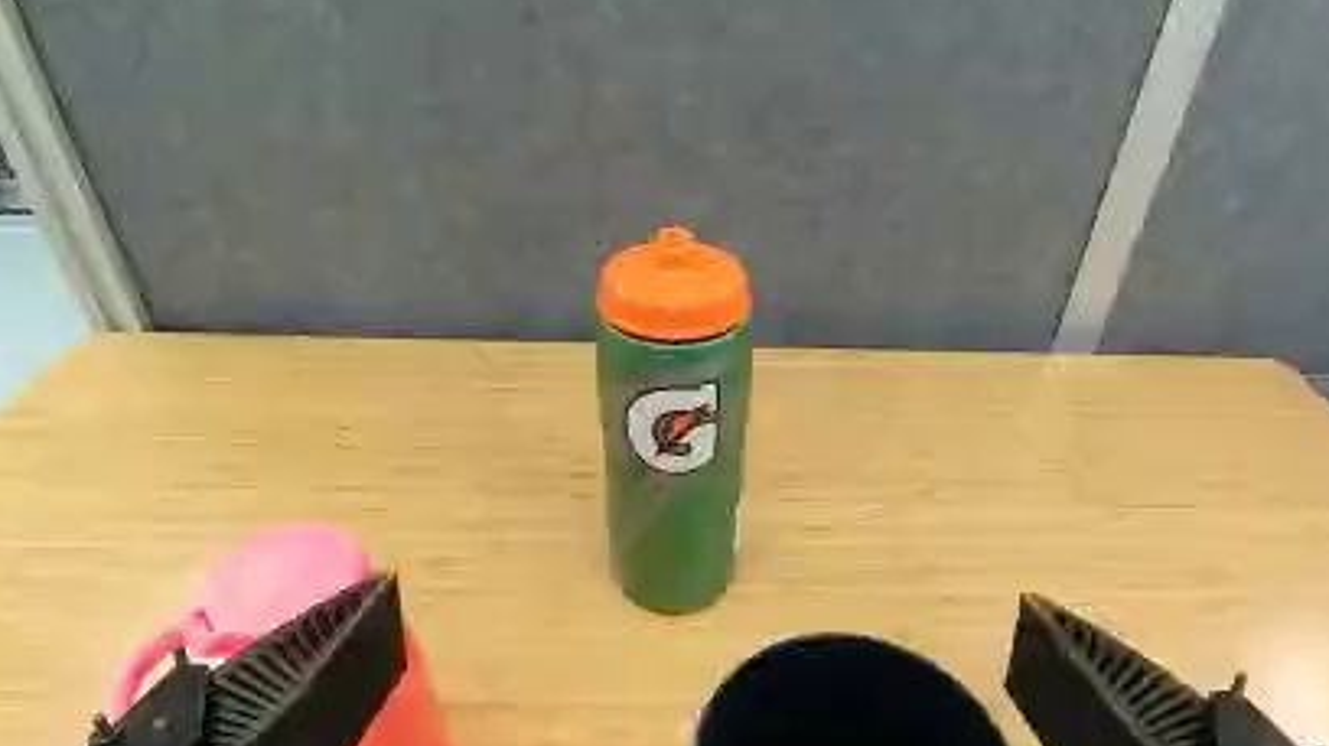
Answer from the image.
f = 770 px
the green bottle real width = 7.1 cm
the green bottle depth value = 34.1 cm
